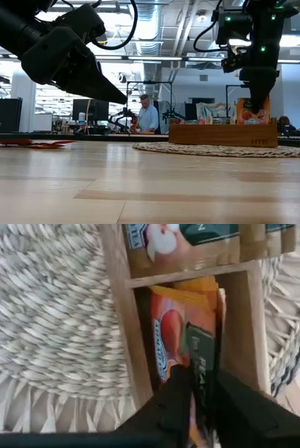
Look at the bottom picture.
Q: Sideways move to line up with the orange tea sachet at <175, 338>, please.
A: Estimate: 0.010 m left.
